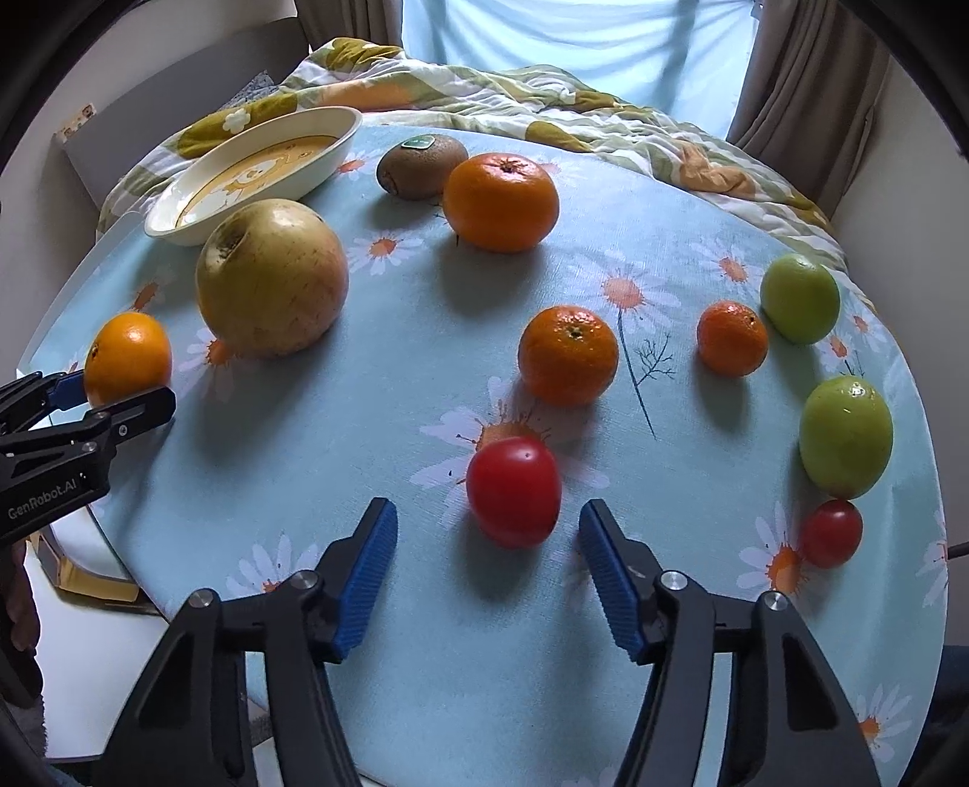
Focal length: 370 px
If detections are sorted by top-left-origin y in descending order, which comes first, the small red tomato seen at column 513, row 476 or the green fruit seen at column 792, row 296?
A. the small red tomato
B. the green fruit
Answer: A
Suppose a robot labels objects in order along a horizontal pass, and the small red tomato seen at column 513, row 476 gets a later label than the green fruit seen at column 792, row 296. Did it start at the right or left?
A. right
B. left
Answer: A
To carry something from the small red tomato seen at column 513, row 476 over to the green fruit seen at column 792, row 296, which direction in the camera image does the arm travel, right or left?
A. right
B. left
Answer: A
